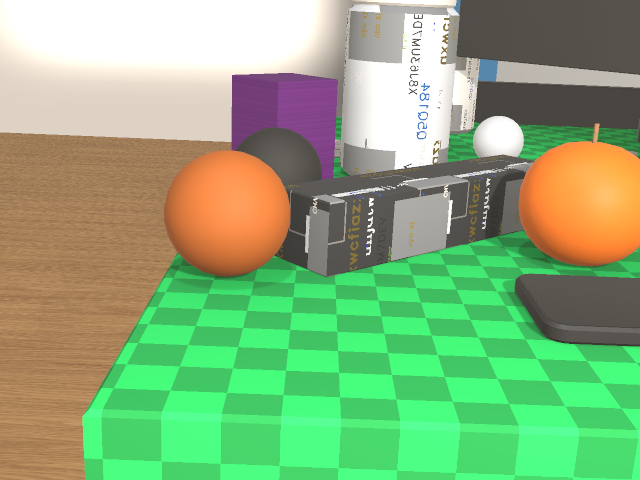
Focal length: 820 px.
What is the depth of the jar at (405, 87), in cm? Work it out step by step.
Actual span ≈ 8.1 cm
Edges: (344, 85), (452, 90)
Span in the image = √((452 − 344)² + (90 − 85)²) = 108 px
Depth = focal length × actual span / span in the image = 820 × 8.1 / 108 = 61.5 cm
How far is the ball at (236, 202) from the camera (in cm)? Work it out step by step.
Actual span ≈ 5.9 cm
Edges: (182, 257), (271, 168)
Span in the image = √((271 − 182)² + (257 − 168)²) = 126 px
Depth = focal length × actual span / span in the image = 820 × 5.9 / 126 = 38.4 cm
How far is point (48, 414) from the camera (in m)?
1.70
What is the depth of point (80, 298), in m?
2.35
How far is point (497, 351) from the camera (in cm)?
33.0
